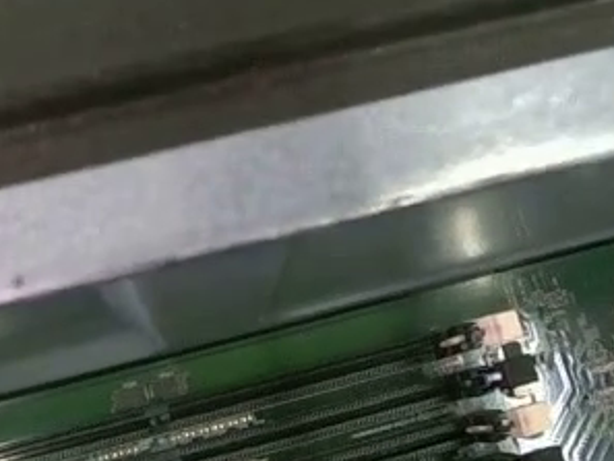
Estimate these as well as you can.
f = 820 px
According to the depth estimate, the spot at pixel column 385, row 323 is 19.9 cm from the camera.
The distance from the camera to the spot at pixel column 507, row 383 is 18.3 cm.
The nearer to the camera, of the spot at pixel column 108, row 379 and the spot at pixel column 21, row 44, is the spot at pixel column 21, row 44.
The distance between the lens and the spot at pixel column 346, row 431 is 19.2 cm.
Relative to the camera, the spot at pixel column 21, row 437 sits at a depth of 18.4 cm.
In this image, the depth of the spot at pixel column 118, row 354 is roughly 17.2 cm.
